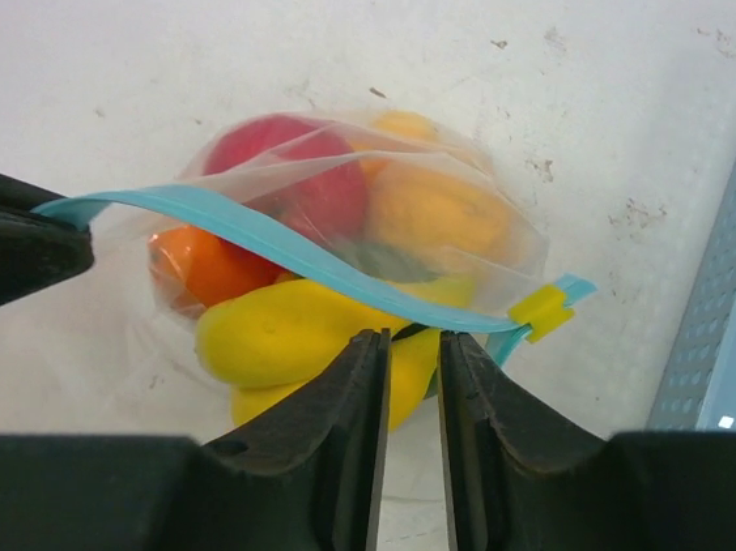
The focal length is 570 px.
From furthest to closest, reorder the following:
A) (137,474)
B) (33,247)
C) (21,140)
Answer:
(21,140)
(33,247)
(137,474)

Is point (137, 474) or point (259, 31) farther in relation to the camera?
point (259, 31)

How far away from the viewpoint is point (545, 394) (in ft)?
1.11

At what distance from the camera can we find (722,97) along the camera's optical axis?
0.36 m

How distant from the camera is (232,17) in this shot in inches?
16.26

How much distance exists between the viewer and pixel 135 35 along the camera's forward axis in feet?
1.38

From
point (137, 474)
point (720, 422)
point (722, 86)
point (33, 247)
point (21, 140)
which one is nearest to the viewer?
point (137, 474)

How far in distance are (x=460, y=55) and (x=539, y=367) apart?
219 mm

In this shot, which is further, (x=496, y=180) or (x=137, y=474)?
(x=496, y=180)

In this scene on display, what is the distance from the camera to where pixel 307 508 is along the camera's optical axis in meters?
0.07

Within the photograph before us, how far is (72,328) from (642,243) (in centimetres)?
37.2

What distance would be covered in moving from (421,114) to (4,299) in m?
0.30

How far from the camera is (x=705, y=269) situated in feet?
1.07

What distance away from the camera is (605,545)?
1.61 inches

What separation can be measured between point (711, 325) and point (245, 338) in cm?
24.2

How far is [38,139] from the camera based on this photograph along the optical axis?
0.41 meters

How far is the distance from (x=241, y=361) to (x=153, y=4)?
1.106 feet

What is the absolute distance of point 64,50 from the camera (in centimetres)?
42.4

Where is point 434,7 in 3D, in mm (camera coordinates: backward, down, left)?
(-396, -190, -48)

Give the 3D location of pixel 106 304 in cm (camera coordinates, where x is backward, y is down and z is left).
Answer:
(-38.5, 1.9, 16.8)

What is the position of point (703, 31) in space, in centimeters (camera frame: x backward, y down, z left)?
(-37.0, -17.0, -23.4)

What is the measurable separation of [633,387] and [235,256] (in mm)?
245

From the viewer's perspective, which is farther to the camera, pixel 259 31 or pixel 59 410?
pixel 259 31
